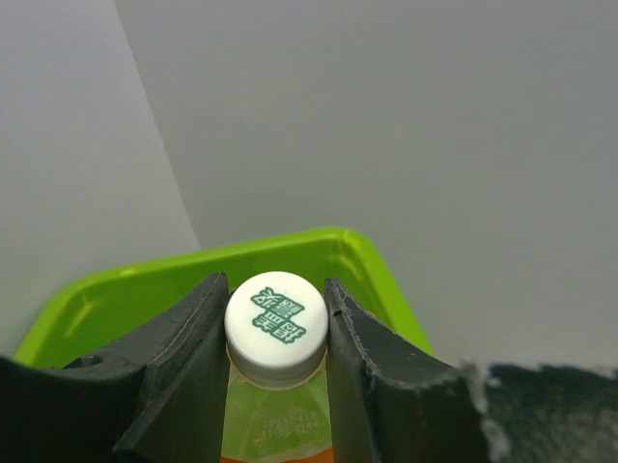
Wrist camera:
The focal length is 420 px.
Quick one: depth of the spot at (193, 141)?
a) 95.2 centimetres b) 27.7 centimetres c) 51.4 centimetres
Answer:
c)
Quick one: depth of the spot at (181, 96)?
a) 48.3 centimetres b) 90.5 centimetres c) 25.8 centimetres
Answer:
a)
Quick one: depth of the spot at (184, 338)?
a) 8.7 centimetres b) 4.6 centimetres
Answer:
a)
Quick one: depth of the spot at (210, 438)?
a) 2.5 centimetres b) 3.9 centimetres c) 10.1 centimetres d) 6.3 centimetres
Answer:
c)
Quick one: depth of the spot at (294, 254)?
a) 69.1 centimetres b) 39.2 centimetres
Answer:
b)
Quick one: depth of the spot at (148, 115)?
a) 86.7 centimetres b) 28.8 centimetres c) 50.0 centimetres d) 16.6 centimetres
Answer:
c)
